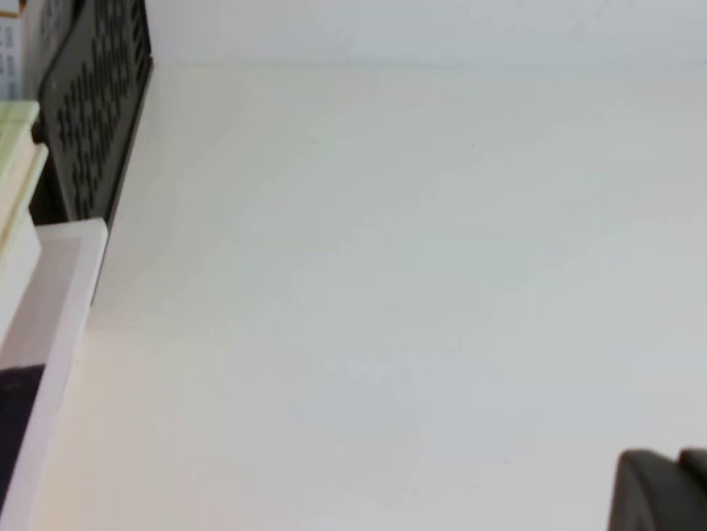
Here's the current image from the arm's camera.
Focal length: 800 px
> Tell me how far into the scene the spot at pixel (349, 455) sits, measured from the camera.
30.7 centimetres
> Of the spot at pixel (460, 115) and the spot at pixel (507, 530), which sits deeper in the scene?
the spot at pixel (460, 115)
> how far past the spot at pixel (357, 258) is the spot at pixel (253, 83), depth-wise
14.2 centimetres
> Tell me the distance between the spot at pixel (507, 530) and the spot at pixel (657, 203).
24.0 centimetres
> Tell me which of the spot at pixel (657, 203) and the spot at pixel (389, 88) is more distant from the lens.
the spot at pixel (389, 88)
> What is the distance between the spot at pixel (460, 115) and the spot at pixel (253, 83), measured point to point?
14.0 centimetres
